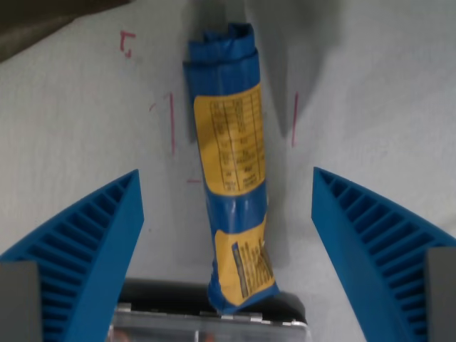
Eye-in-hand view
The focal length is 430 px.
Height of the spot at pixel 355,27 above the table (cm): 0.0
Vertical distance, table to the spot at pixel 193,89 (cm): 2.5
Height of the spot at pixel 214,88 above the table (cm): 3.4
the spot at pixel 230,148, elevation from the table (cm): 3.5
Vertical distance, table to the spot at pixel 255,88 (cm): 3.1
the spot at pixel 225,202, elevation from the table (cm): 3.3
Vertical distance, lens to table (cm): 21.9
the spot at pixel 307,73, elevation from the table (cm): 0.0
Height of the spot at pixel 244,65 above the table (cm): 3.5
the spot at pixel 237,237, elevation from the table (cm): 3.4
